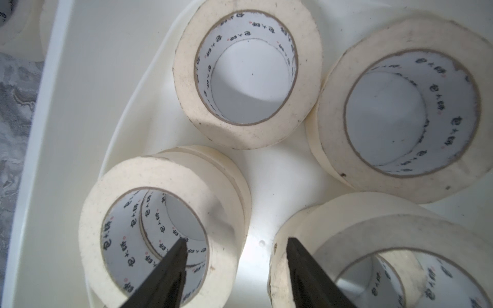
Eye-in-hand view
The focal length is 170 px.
Q: Would a move to the left bring the gripper in line with the roll beneath at pixel (156, 200)? (Y/N)
A: Y
Q: What's the remaining forward stroke to the roll beneath at pixel (156, 200)?
A: The axial distance from the jaws to the roll beneath at pixel (156, 200) is 6.8 cm.
